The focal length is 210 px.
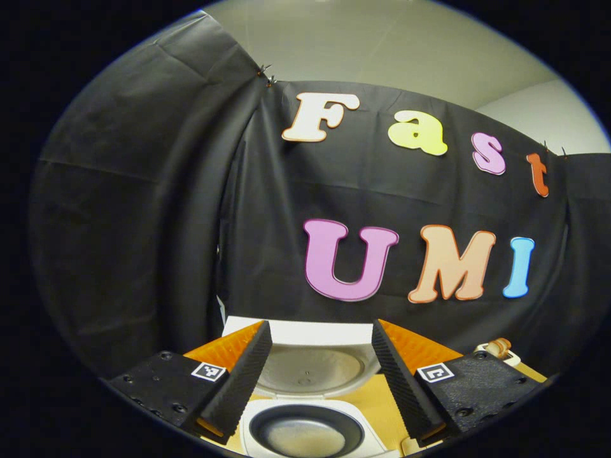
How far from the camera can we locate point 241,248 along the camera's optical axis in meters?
0.604

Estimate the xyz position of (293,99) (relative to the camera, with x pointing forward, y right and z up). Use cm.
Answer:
(67.9, -6.7, 60.5)

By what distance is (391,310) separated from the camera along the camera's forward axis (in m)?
0.558

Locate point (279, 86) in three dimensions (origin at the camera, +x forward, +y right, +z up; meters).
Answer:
(0.707, -0.138, 0.735)

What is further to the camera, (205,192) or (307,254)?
(307,254)

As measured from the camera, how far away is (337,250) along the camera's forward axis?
60.9 cm

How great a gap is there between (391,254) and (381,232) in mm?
81

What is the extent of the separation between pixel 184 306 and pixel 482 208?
1014 mm

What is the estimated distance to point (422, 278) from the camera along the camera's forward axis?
0.535 m

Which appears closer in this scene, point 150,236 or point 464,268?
point 150,236

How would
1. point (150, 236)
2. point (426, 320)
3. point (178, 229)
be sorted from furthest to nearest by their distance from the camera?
point (426, 320) > point (178, 229) > point (150, 236)

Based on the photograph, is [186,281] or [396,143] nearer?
[186,281]

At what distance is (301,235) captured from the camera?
2.076 feet

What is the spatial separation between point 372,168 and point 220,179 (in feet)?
1.567

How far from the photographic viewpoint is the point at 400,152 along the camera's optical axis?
582 millimetres

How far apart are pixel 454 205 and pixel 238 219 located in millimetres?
692

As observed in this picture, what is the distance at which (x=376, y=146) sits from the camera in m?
0.601

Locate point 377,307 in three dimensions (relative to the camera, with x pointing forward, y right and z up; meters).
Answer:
(0.569, 0.224, -0.283)

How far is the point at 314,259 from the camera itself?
0.618 m

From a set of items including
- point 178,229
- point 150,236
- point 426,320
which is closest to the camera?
point 150,236

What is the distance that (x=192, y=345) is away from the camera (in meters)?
0.464

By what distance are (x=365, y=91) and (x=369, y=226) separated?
66.5 centimetres

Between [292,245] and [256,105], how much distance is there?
2.080 feet
